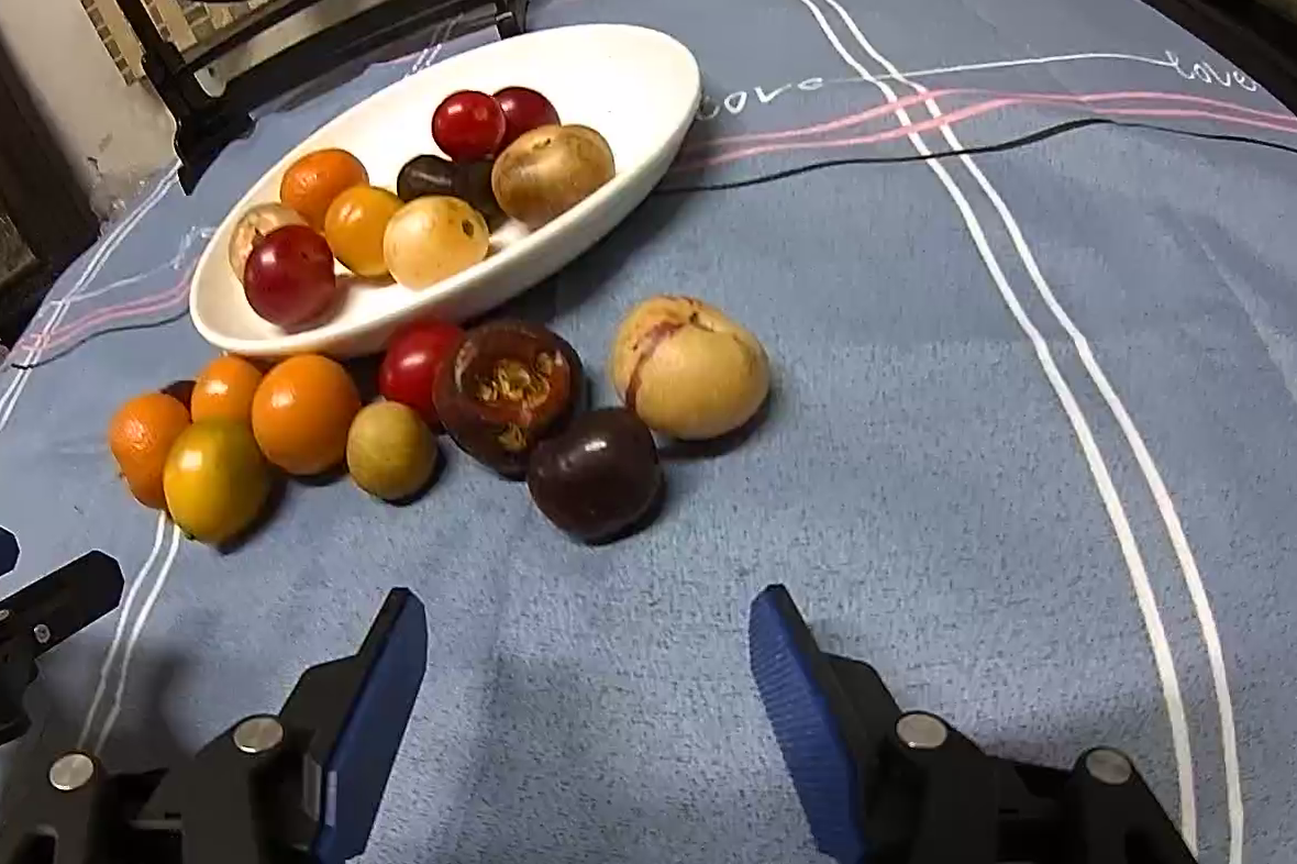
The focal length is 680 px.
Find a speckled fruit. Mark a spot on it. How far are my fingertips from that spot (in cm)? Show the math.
Where the fingertips would meet: at (597, 616), depth ~ 12.9 cm
Speckled fruit: at (389, 453), depth ~ 18.0 cm
Ahead = object depth - fingertip depth = 18.0 - 12.9 = 5.1 cm
Right of the fingertips ~ -5.7 cm
Down from the fingertips ~ -3.0 cm
Straight-line distance = sqrt(ahead**2 + right**2 + down**2) = sqrt(5.1**2 + (-5.7)**2 + (-3.0)**2) = 8.2 cm
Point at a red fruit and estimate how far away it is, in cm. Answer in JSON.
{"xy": [468, 125], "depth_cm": 24.2}
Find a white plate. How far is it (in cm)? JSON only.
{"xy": [628, 81], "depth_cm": 30.0}
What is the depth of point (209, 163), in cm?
55.3
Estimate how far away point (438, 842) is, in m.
0.124
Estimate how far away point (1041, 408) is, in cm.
14.2
